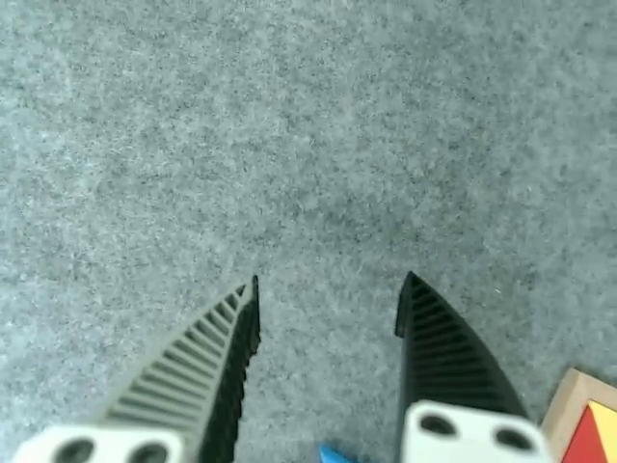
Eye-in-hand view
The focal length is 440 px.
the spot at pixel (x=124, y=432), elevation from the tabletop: 11.2 centimetres
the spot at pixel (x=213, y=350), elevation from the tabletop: 8.8 centimetres
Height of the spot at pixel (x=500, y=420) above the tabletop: 11.9 centimetres
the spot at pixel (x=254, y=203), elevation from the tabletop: 0.0 centimetres
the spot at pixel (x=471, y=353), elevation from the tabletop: 9.9 centimetres
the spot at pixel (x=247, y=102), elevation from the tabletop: 0.0 centimetres
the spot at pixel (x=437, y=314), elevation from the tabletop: 8.5 centimetres
